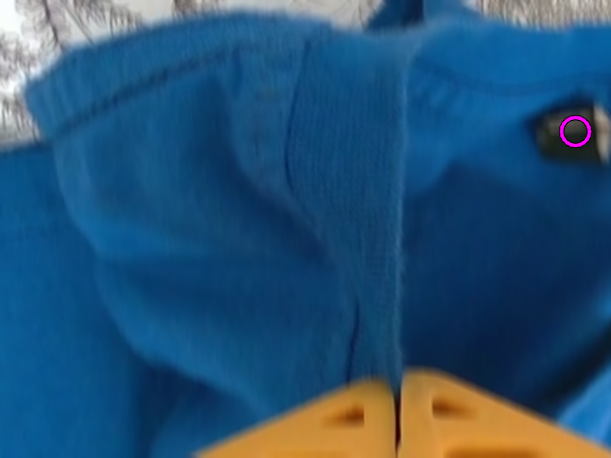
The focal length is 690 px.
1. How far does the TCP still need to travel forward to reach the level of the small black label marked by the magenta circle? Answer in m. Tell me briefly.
0.087 meters more.
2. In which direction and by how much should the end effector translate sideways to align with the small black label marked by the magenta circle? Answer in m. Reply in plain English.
0.044 meters to the right to line up with the small black label marked by the magenta circle.
